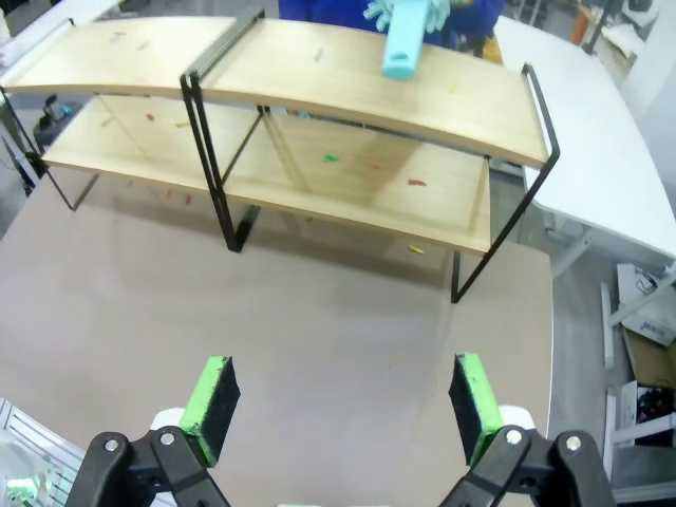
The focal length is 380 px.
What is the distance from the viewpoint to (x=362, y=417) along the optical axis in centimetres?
54.4

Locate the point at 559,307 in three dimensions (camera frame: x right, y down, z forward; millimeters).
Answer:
(967, 199, 1462)

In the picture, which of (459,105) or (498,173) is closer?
(459,105)

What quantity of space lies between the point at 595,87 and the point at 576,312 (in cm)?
96.2

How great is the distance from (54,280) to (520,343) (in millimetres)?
895

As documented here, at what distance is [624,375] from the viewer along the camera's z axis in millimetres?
1309

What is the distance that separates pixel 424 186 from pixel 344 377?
1.043ft

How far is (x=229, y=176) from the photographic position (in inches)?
21.68

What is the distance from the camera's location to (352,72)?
0.407 m

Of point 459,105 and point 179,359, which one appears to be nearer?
point 459,105

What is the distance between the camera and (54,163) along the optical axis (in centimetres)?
56.4

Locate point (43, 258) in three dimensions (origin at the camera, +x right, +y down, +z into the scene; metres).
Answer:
(-0.617, -0.008, 0.636)

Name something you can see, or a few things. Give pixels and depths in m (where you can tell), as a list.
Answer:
- shelves (349, 90): 0.387 m
- duster (405, 43)

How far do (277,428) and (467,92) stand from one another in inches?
20.73

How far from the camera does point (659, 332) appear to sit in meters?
1.412

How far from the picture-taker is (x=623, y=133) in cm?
100.4

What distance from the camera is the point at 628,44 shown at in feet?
5.575

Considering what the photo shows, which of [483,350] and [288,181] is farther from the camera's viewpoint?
[483,350]
